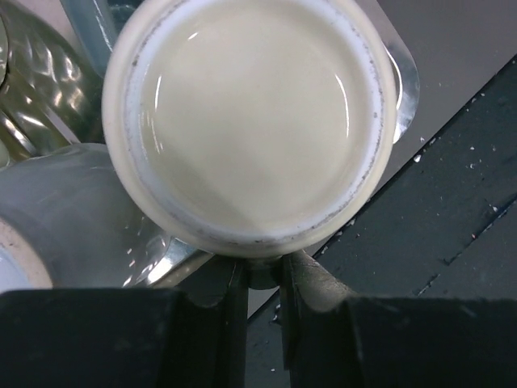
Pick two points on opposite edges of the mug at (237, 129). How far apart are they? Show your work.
Actual size ≈ 7.9 cm
Endpoints: (104, 129), (394, 129)
Size in the image = 394 − 104 = 290 px
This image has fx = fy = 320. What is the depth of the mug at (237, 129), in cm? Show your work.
Depth = focal length × actual size / size in the image = 320 × 7.9 / 290 = 8.7 cm
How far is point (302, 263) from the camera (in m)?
0.097
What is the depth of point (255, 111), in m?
0.085
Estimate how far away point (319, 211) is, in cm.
9.0
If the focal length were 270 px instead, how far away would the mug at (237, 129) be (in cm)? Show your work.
Depth = focal length × actual size / size in the image = 270 × 7.9 / 290 = 7.4 cm
